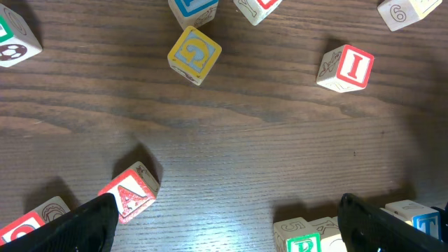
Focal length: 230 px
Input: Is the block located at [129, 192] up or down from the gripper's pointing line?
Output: Down.
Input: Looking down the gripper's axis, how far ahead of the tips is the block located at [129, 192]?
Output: 53 mm.
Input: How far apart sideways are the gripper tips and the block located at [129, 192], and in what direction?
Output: Left by 68 mm.
